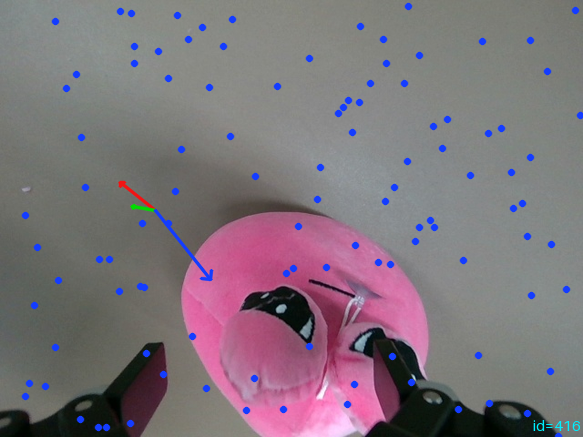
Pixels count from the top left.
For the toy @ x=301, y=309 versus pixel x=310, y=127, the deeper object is pixel x=310, y=127.
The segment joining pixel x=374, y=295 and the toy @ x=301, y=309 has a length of 0.063 m.
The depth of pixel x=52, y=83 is 0.308 m.
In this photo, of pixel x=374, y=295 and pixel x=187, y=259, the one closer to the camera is pixel x=374, y=295.
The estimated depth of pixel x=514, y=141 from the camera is 0.309 m.
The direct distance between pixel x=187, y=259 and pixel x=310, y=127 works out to 0.165 m.
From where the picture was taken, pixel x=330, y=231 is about 0.249 m away.
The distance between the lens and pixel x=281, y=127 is 0.310 m.
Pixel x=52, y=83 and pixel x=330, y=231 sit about 0.277 m from each other.
